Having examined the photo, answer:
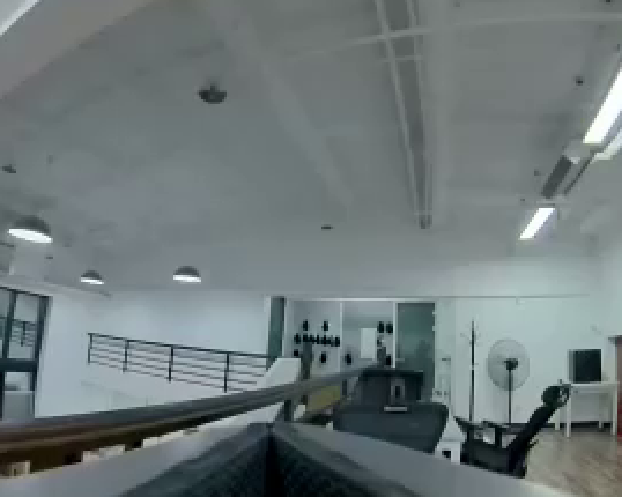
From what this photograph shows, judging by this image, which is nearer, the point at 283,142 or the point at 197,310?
the point at 283,142

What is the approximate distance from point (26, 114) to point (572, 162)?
551.6 cm

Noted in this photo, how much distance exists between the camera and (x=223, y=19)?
7.456 feet

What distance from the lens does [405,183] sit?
4.620 meters

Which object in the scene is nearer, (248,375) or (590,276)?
(590,276)

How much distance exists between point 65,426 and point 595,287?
19.876 ft

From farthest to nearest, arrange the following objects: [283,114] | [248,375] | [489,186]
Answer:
[248,375] → [489,186] → [283,114]

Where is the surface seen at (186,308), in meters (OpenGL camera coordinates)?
(-2.433, -1.184, -6.472)

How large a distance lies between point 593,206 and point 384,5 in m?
3.999

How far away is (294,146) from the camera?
3.842 meters

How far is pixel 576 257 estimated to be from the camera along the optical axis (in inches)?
183.08

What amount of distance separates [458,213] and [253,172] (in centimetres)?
326.1

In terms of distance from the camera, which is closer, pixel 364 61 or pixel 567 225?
pixel 364 61

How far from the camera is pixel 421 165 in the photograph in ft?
13.528

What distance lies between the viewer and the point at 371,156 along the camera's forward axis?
13.303 ft

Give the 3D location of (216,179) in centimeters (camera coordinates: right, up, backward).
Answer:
(-128.9, 95.6, -459.1)

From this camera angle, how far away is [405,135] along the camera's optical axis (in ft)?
11.148

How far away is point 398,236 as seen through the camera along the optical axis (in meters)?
5.872

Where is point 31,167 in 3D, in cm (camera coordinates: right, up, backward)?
(-393.4, 117.4, -397.7)

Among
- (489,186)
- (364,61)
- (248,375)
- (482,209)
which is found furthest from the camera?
(248,375)

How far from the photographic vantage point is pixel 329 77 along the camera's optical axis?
2894 millimetres

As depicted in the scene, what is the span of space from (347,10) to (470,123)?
173.5 cm

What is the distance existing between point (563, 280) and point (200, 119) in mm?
5401
